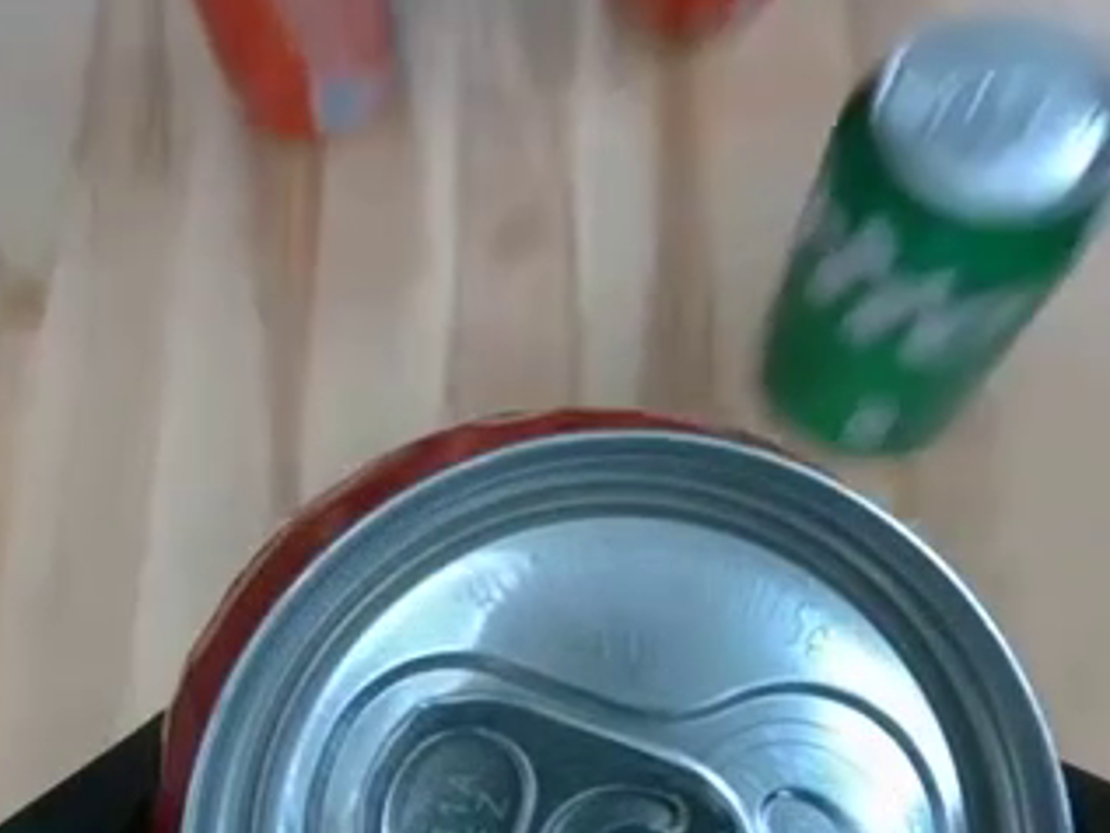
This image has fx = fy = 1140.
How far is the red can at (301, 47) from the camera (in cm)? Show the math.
Actual size ~ 5.7 cm
Edge pixels: (215, 47), (393, 47)
Size in pixels = 393 - 215 = 178 px
Depth = focal length * actual size / size in pixels = 1140 * 5.7 / 178 = 36.5 cm
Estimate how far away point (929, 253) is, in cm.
25.1
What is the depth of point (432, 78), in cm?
40.2
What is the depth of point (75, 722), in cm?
33.4
